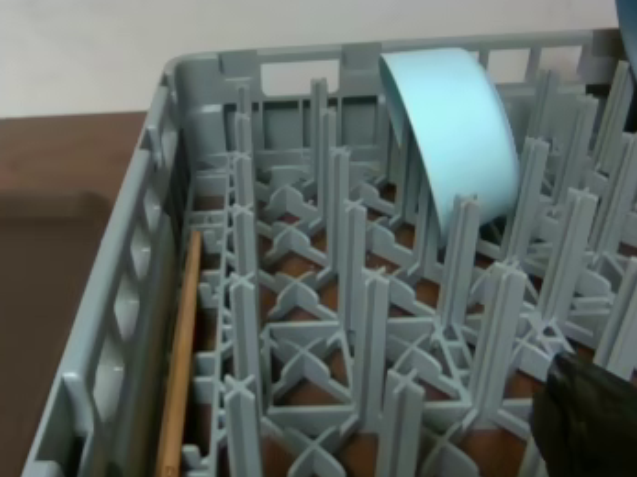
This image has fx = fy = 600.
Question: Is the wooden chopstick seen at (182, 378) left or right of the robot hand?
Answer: left

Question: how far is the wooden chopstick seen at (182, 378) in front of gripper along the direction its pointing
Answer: 15.3 cm

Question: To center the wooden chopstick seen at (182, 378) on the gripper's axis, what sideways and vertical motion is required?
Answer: left: 2.6 cm, down: 13.1 cm

